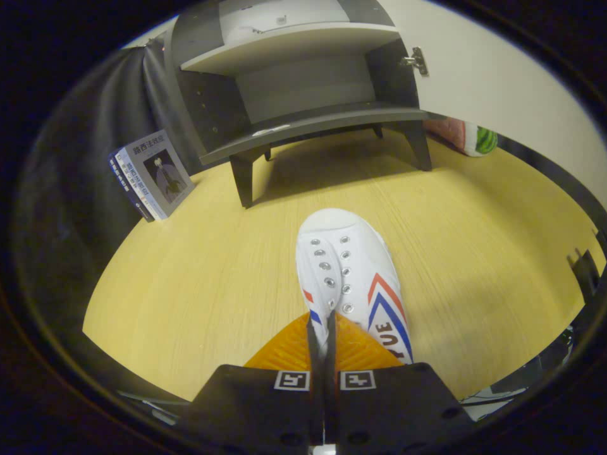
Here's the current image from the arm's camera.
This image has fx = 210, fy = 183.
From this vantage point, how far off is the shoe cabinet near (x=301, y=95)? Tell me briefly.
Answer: Depth: 0.451 m.
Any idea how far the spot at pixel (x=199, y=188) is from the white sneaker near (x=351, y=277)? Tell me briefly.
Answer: roughly 0.556 m
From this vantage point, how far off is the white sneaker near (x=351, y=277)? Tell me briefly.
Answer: Estimated at 0.156 m.
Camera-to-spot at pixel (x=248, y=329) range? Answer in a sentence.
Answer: The spot at pixel (x=248, y=329) sits about 0.187 m away.
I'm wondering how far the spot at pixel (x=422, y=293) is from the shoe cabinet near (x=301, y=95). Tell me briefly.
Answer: 0.575 m
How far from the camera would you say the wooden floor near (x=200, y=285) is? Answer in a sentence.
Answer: It's about 0.251 m away.
